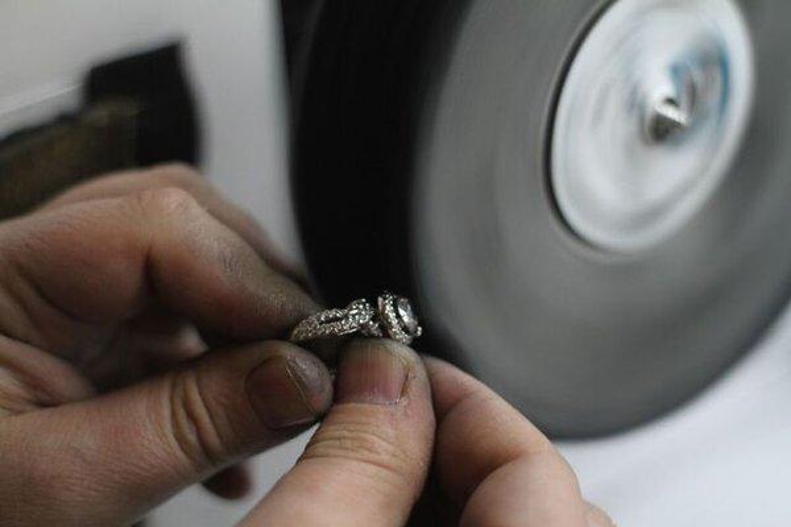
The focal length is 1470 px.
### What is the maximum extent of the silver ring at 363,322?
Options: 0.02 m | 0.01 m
0.02 m

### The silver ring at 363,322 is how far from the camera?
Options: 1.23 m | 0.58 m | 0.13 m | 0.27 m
0.27 m

